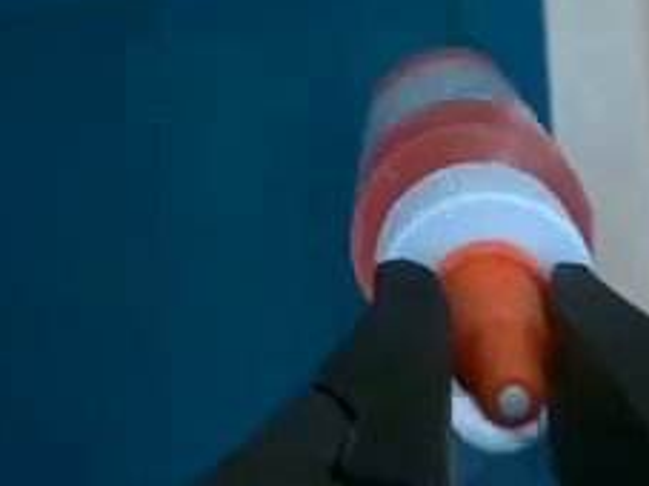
**Question:** Depth of point (441,215) from the viewer (mm)?
**Answer:** 115

**Question:** Tell me the distance from the viewpoint to point (184,450). (Unit: mm)
**Answer:** 311

**Question:** Tell me the distance from the viewpoint to point (298,198). (Unit: mm)
**Answer:** 300

**Question:** Depth reading at point (44,190) (mm)?
**Answer:** 300

**Question:** How far apart, point to point, are point (298,198) and point (101,130) (mm)?
**Answer:** 66

**Question:** Point (441,215) and point (184,450): distance (mm)?
**Answer:** 215

